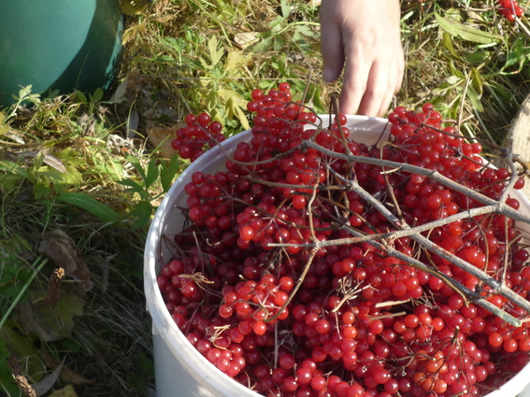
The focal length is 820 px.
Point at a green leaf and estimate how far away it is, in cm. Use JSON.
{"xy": [466, 32], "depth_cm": 89.4}
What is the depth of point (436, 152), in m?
0.522
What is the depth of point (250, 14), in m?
0.890
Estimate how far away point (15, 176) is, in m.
0.680
